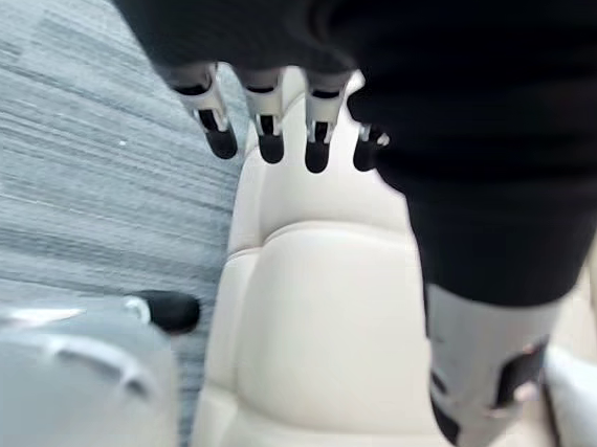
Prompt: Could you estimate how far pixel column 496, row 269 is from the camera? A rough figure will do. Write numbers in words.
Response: four centimetres

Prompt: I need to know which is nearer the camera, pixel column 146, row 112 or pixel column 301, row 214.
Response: pixel column 301, row 214

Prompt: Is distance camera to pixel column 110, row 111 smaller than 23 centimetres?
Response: no

